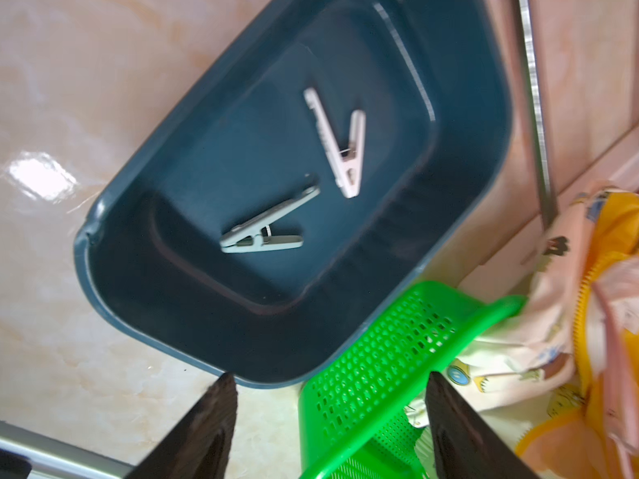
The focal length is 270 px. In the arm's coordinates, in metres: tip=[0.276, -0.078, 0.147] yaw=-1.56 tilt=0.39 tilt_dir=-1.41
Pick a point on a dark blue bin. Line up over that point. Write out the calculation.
Dark blue bin: at (124, 293)
Spot straight below the gripper: (266, 230)
Gap right in the picture ≈ -0.082 m
Gap up in the picture ≈ -0.002 m
Picture right, in the arm's axes = (cos(yaw), sin(yaw)) = (cos(-1.56), sin(-1.56)) = (0.011, -1.000)
Picture up, in the arm's axes = (-sin(yaw), cos(yaw)) = (1.000, 0.011)
Move = gap right * picture right + gap up * picture up = -0.082 * (0.011, -1.000) + (-0.002) * (1.000, 0.011) = (-0.003, 0.082) m
New position = tip + move = (0.276, -0.078) + (-0.003, 0.082) = (0.273, 0.004) m
Length of the move = sqrt((-0.003)^2 + 0.082^2) = 0.082 m
Lined up before moving (within 0.02 m)? 0.082 >= 0.02, so no
